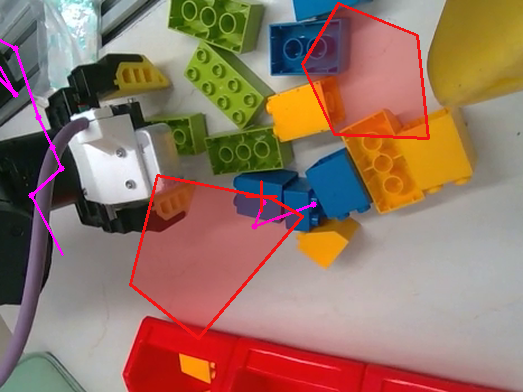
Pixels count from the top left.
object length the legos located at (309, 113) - 4.8 centimeters
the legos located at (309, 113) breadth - 3.1 centimeters
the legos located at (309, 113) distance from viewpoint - 28.6 centimeters
